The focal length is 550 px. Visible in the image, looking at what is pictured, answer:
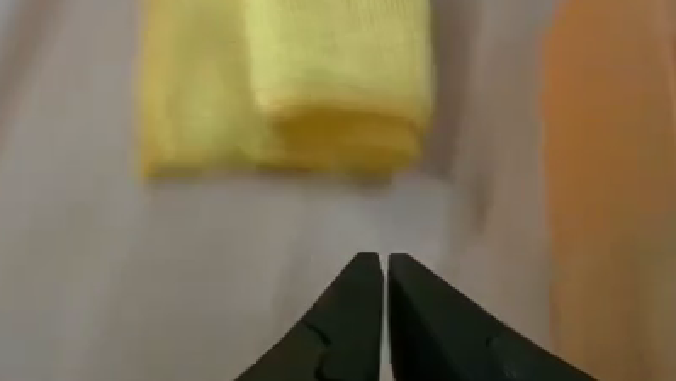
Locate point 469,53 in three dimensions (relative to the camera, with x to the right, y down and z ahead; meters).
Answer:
(0.046, -0.048, 0.190)

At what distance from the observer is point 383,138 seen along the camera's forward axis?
162 millimetres

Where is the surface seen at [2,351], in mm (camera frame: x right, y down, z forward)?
(-86, 41, 140)

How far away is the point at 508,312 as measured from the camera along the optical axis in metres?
0.163

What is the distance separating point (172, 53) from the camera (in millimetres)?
166

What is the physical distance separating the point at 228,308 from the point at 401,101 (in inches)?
2.95

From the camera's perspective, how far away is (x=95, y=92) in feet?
0.543

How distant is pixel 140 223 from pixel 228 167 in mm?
30

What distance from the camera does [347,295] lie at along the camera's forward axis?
84 millimetres

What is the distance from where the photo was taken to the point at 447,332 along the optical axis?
72mm

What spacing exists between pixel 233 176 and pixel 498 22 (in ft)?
0.360

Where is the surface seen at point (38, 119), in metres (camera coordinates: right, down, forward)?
(-0.088, -0.021, 0.160)

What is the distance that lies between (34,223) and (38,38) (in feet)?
0.194

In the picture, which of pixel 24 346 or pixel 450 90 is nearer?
pixel 24 346

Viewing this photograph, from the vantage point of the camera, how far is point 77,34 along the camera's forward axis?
171 millimetres

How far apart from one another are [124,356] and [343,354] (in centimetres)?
10.0

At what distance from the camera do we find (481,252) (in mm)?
168

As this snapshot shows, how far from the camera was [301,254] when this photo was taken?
160mm

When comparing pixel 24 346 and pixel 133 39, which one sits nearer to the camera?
pixel 24 346

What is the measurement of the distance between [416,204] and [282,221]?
42 mm

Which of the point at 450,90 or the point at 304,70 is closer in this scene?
the point at 304,70
